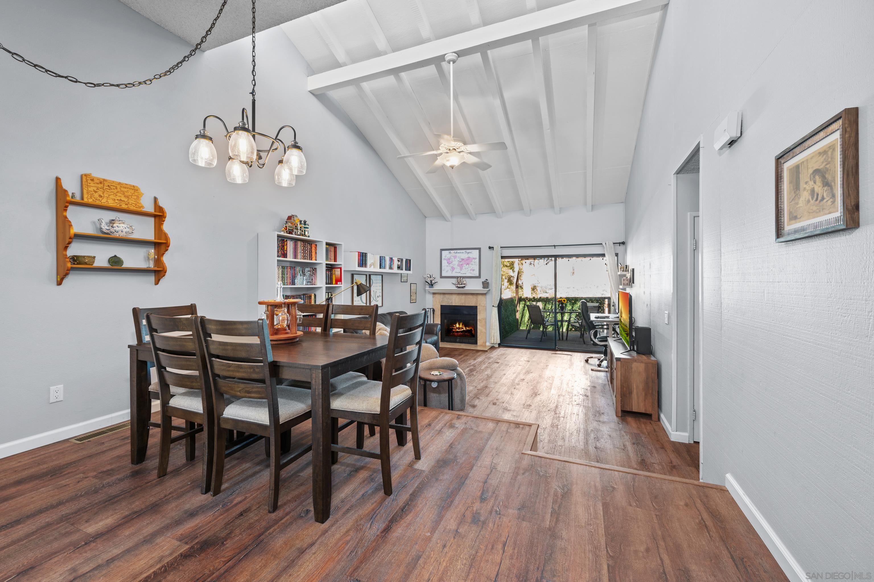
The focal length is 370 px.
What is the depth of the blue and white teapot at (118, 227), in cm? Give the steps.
Opposite edges: (99, 227), (133, 227)
Physical span: about 26.8 cm
Span in pixels = 133 - 99 = 34 px
Distance = focal length * physical span / span in pixels = 370 * 26.8 / 34 = 291.6 cm
